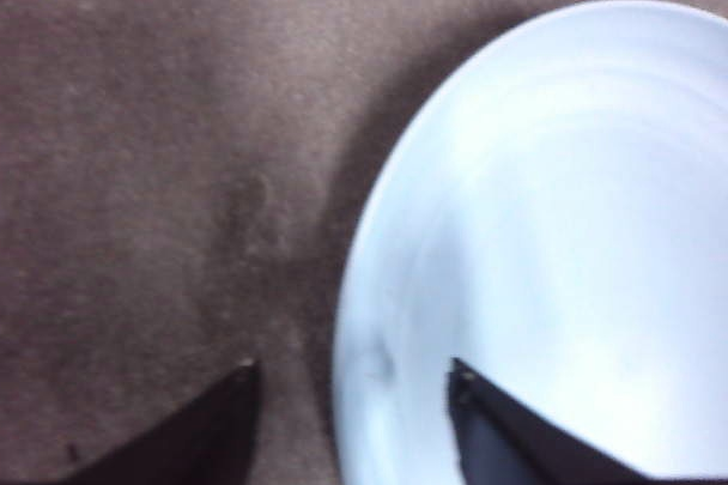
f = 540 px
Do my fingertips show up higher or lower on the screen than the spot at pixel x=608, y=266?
Lower
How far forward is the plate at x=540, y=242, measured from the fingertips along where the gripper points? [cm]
4.6 cm
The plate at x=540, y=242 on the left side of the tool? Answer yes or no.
No
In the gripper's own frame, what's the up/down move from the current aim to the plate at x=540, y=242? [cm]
Up by 2.0 cm
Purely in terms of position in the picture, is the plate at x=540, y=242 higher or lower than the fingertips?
Higher
